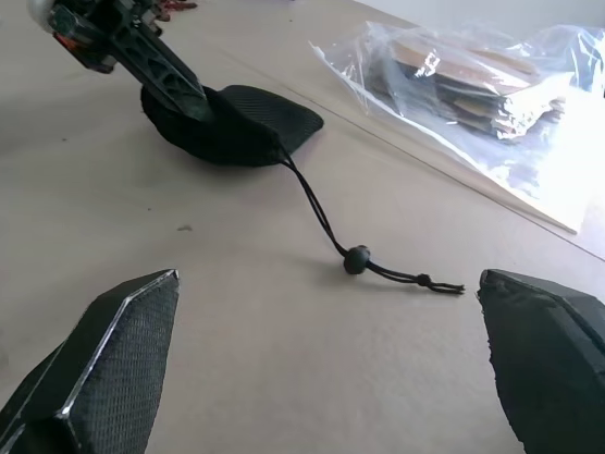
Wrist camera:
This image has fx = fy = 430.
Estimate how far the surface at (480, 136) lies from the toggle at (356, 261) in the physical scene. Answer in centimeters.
The distance is about 23.3 cm.
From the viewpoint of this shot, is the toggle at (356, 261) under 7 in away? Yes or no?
no
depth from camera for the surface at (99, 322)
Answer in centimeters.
It's roughly 6.9 cm from the lens.
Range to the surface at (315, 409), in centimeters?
Somewhere near 18.5 cm.
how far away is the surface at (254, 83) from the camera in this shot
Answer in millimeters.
Somewhere near 393 mm.
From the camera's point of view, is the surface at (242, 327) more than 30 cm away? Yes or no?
no
